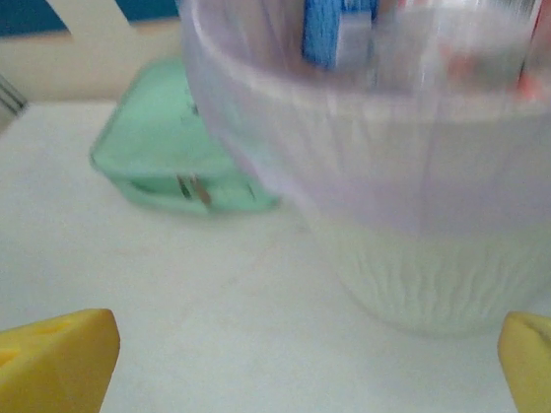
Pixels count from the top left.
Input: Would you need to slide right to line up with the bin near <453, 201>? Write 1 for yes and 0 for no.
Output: 1
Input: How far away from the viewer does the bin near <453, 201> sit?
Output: Approx. 14.2 cm
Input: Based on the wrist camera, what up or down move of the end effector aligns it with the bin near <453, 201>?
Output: Up 0.5 cm
